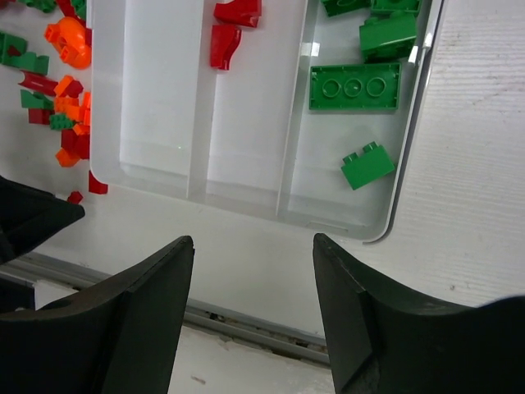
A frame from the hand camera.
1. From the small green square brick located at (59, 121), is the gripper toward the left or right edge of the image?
right
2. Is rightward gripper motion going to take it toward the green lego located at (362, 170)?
yes
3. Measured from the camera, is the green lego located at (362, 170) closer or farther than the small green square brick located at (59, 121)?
closer
